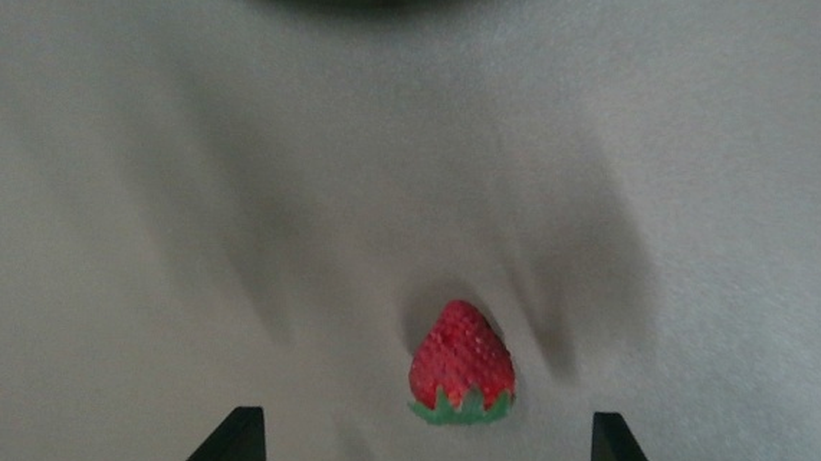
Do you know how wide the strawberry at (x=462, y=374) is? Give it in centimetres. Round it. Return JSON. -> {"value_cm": 3}
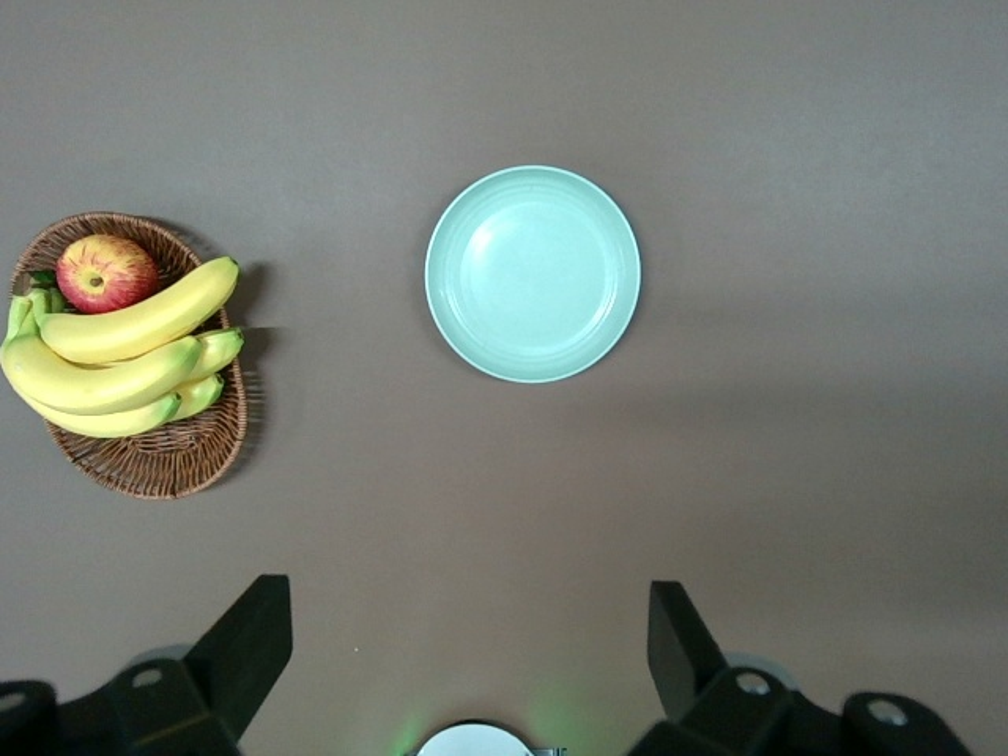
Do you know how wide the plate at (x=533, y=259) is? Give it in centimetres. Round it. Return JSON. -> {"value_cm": 20}
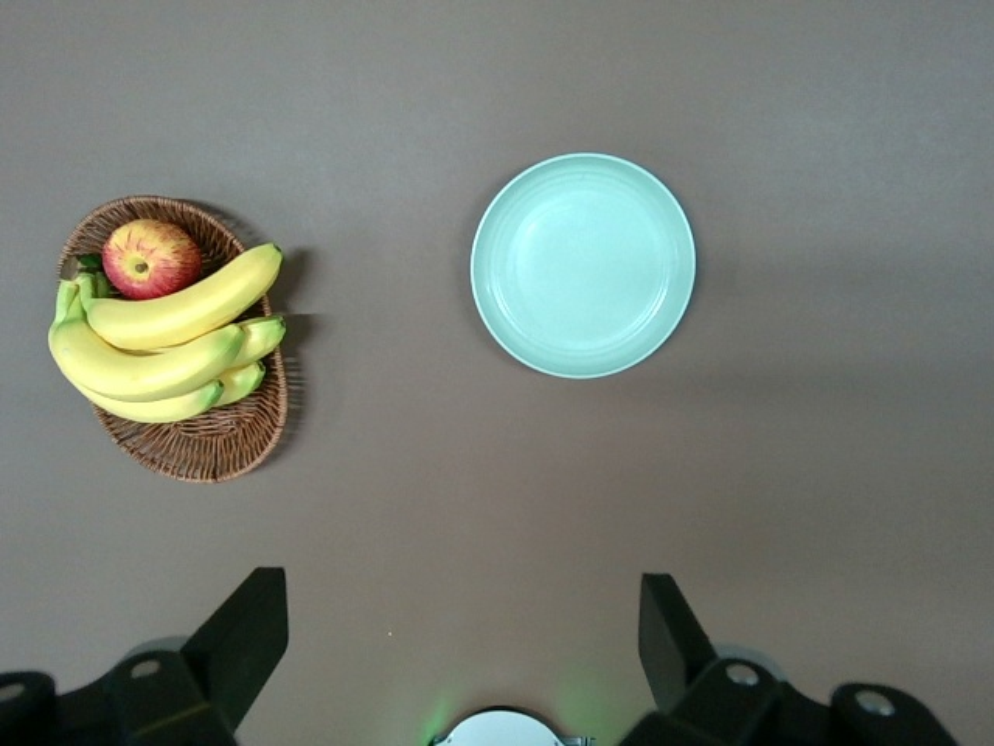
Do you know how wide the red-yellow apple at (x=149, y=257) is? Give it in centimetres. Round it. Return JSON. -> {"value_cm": 8}
